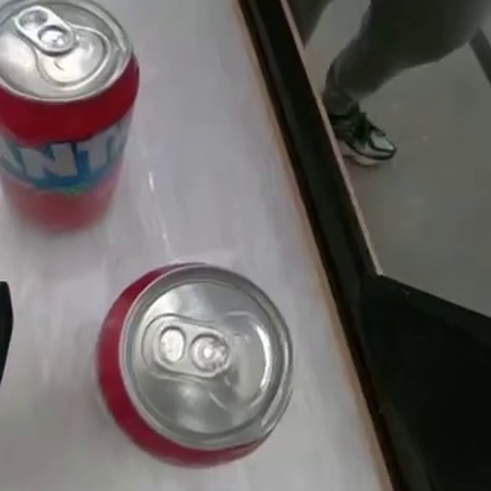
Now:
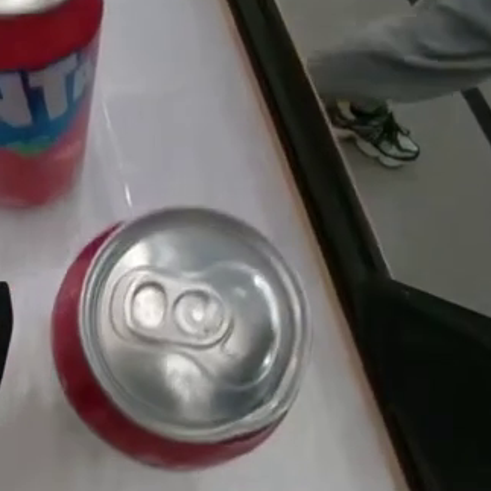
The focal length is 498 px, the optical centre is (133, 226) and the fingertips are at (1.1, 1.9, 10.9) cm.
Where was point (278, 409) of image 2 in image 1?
[268, 426]
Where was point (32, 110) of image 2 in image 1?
[78, 166]
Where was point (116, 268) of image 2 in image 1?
[148, 313]
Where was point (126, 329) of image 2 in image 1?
[154, 362]
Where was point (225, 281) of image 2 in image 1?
[232, 328]
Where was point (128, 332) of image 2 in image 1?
[154, 365]
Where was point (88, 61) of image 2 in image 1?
[125, 124]
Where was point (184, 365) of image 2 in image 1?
[196, 391]
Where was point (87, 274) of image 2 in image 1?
[126, 317]
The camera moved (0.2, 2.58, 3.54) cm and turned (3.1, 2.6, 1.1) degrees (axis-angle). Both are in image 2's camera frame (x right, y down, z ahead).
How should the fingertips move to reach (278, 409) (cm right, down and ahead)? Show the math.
Same point in image 1: (268, 426)
Lens distortion: small
Without the rotation = (268, 426) rotated by (-3.1, -2.6, -1.1) degrees = (251, 453)
Shift in y = 453 - 409 = 44 px
Pixels from centre = 453 - 226 = 227 px
Depth = (focal length * move down - pixels from centre * move ahead) / shift = (498 * 2.58 - 227 * 3.54) / 44 = (1284.84 - 803.58) / 44 = 481.26 / 44 = 10.9 cm
Right of the camera = (x - centre x) * depth / focal length = (278 - 133) * 10.9 / 498 = 3.2 cm
Down from the camera = (y - centre y) * depth / focal length = (409 - 226) * 10.9 / 498 = 4.0 cm
From the fingertips = (right, down, depth) - fingertips = (3.2, 4.0, 10.9) - (1.1, 1.9, 10.9) = (2.1, 2.1, 0.0) cm
Between the fingers? no
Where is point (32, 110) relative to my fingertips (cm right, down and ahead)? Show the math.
Same point in image 1: (78, 166)
Lens distortion: small
Without the rotation = (78, 166) rotated by (-3.1, -2.6, -1.1) degrees = (54, 194)
Shift in y = 194 - 110 = 84 px
Pixels from centre = 194 - 226 = -32 px
Depth = (focal length * move down - pixels from centre * move ahead) / shift = (498 * 2.58 - (-32) * 3.54) / 84 = (1284.84 - (-113.28)) / 84 = 1398.12 / 84 = 16.6 cm
Right of the camera = (x - centre x) * depth / focal length = (32 - 133) * 16.6 / 498 = -3.4 cm
Down from the camera = (y - centre y) * depth / focal length = (110 - 226) * 16.6 / 498 = -3.9 cm
From the fingertips = (right, down, depth) - fingertips = (-3.4, -3.9, 16.6) - (1.1, 1.9, 10.9) = (-4.5, -5.8, 5.7) cm
Between the fingers? no
